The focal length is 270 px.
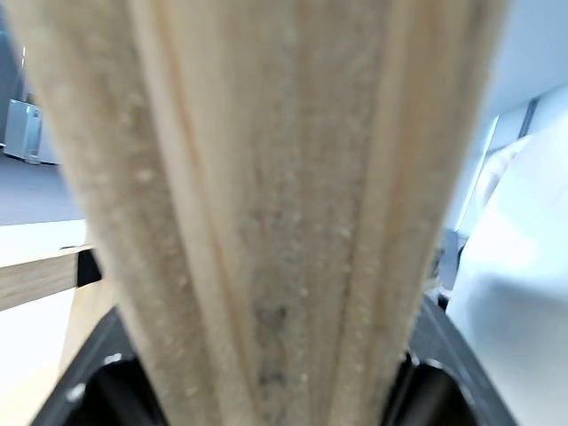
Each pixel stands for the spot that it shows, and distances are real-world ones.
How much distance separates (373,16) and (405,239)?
3.6cm

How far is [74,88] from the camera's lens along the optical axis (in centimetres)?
4.4

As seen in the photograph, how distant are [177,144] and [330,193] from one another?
0.03m

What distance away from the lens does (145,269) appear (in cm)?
4.9

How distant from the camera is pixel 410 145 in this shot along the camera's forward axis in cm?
4.6

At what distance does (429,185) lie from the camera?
1.85 inches

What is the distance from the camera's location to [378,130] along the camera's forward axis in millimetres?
45

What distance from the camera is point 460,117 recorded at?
0.04m

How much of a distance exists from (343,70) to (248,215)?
0.03 metres

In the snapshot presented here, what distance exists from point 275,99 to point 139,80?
0.88 inches

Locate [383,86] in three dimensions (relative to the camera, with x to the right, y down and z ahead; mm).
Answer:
(16, -23, 44)

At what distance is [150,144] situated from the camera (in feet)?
0.15

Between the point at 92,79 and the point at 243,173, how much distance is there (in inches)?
1.12

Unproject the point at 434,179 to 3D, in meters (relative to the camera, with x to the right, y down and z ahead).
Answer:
(0.026, -0.008, 0.047)

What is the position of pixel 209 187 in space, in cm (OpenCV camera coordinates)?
(-1.3, -0.7, 4.6)

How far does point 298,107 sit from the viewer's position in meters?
0.04

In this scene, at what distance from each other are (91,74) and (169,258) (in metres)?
0.03

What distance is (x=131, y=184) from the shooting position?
4.6 cm
